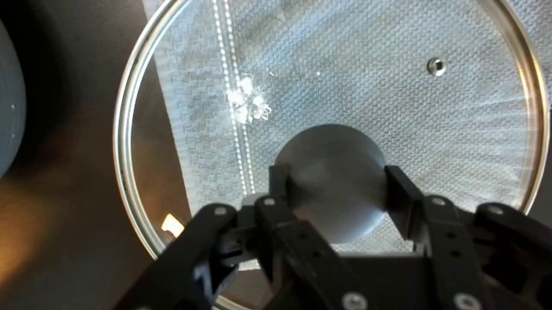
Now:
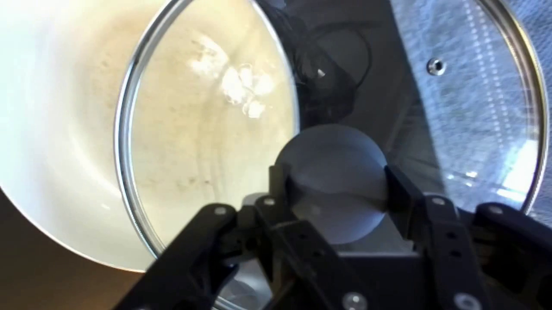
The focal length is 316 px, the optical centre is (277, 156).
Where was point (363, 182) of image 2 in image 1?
moved
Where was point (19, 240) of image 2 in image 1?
out of view
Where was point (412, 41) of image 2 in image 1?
[163, 61]
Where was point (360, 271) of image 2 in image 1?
on the gripper
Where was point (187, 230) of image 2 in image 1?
on the gripper
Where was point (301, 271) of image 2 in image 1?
on the gripper
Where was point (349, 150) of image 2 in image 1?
moved
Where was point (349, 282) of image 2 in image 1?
on the gripper
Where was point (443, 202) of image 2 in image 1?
on the gripper
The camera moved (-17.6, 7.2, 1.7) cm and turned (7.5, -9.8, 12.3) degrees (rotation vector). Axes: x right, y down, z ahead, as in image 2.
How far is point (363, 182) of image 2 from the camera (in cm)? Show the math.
In image 1: it moved, so can't triangulate
Depth ≈ 15.3 cm
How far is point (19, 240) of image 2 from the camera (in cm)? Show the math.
In image 1: out of view, so can't triangulate
Depth ≈ 34.3 cm
